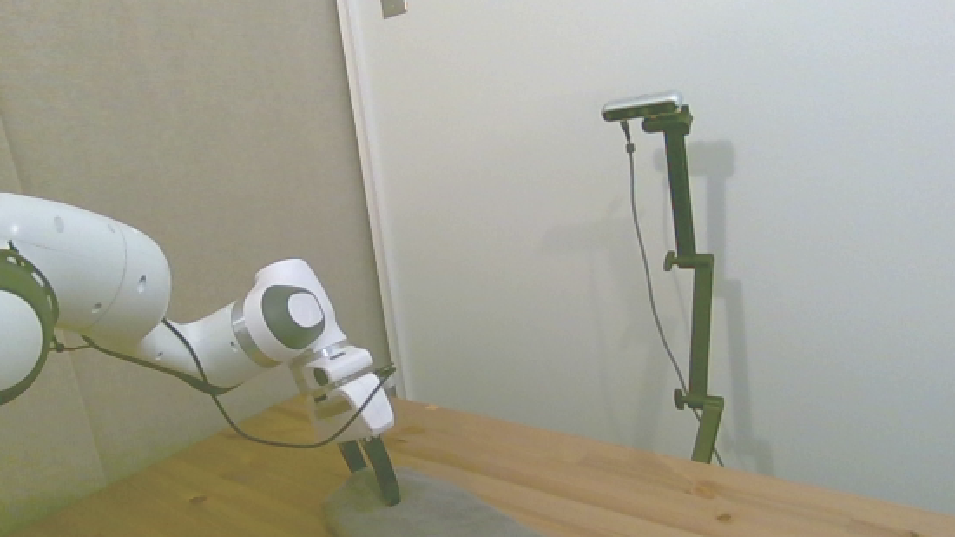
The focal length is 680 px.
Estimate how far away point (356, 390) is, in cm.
84.0
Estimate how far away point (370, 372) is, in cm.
86.1
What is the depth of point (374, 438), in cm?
87.3
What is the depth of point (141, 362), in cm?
76.1
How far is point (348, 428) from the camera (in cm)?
89.1
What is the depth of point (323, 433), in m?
0.975
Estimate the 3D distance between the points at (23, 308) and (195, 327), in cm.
37.4
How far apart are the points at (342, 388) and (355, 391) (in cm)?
1.6
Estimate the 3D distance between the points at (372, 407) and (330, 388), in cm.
6.4
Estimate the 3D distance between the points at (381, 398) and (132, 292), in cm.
34.0
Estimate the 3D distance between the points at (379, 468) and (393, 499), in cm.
4.6
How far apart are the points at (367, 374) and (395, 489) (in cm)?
15.7
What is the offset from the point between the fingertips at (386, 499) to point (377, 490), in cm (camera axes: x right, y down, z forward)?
-1.4, -0.3, 3.3
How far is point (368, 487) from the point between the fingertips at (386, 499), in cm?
3.9
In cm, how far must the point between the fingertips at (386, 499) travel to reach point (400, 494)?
4.2
